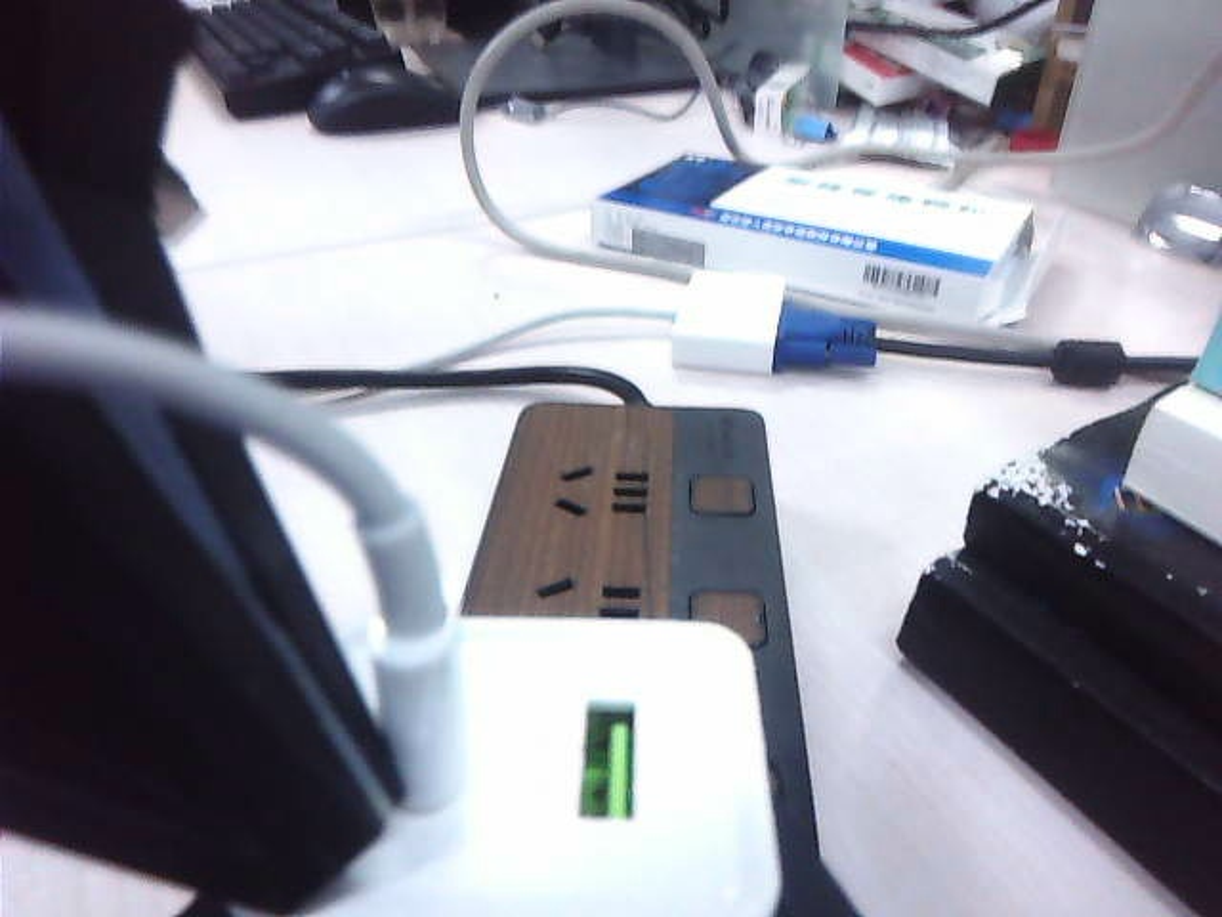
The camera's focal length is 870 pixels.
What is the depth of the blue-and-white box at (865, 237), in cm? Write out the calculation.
Real span ≈ 19.8 cm
Endpoints: (619, 189), (1035, 271)
Apparent span = √((1035 − 619)² + (271 − 189)²) = 424 px
Distance = focal length × real span / apparent span = 870 × 19.8 / 424 = 40.6 cm
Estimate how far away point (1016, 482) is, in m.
0.193
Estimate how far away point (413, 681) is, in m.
0.070
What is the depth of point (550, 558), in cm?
19.7
